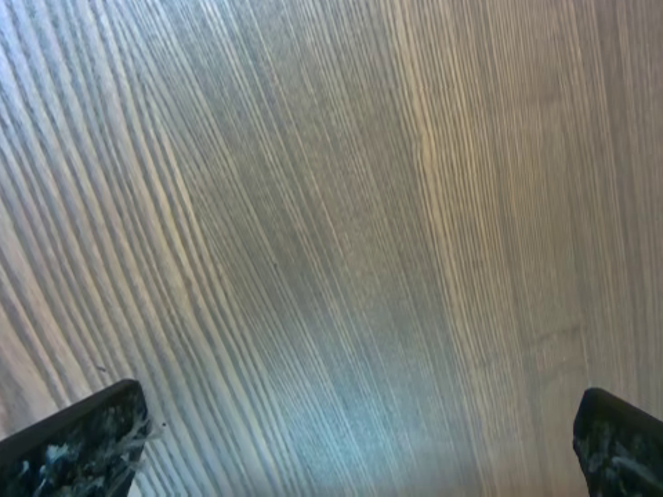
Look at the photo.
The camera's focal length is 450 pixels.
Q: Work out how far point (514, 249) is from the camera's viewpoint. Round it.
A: The depth is 0.28 m.
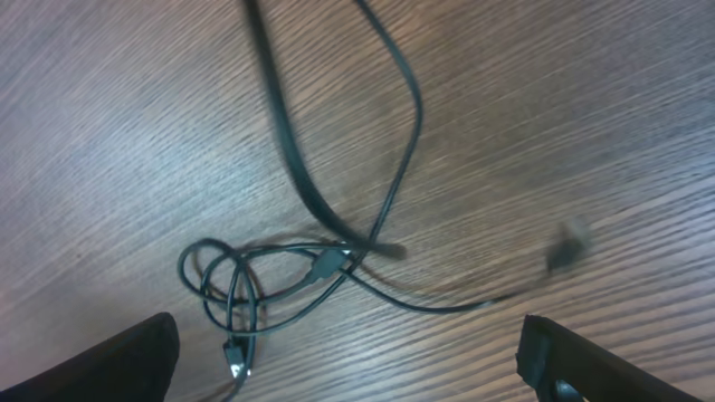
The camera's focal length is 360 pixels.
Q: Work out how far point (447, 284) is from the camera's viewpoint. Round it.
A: The depth is 0.20 m.
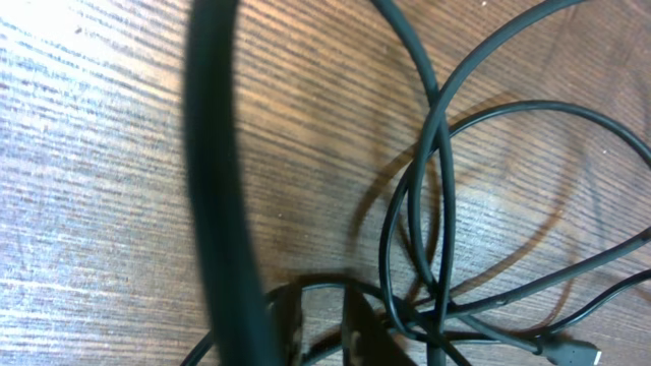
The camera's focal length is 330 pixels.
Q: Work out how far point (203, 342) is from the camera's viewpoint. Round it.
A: The depth is 0.10 m.
